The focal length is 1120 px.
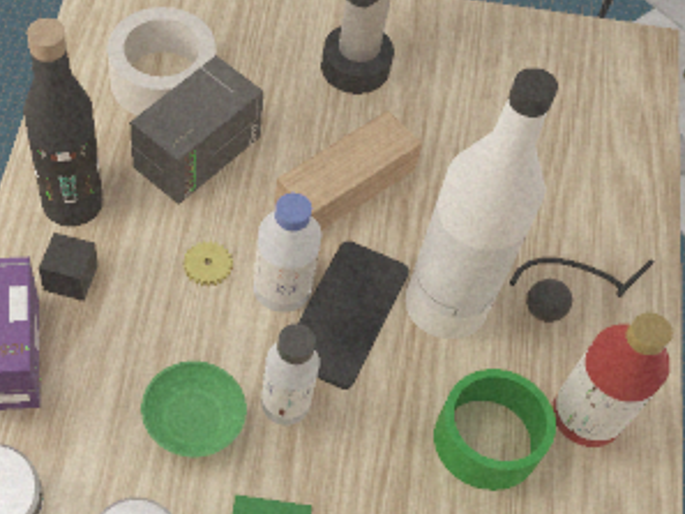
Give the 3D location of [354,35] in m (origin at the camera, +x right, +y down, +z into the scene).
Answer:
(0.009, -0.216, 1.126)

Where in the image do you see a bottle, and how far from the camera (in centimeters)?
[614,381], 90.4 centimeters

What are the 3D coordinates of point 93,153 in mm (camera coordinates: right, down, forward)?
(-222, -94, 990)

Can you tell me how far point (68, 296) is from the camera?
3.313ft

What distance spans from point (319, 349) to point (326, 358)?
1.1cm

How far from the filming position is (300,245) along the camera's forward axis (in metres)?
0.951

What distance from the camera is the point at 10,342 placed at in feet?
2.951

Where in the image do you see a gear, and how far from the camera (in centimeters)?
(204,257), 104.4 centimeters

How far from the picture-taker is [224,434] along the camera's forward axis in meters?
0.949

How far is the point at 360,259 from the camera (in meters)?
1.061

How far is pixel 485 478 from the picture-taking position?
0.942 metres

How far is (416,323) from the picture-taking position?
1039 mm

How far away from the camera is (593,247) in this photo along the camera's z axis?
1.109 meters
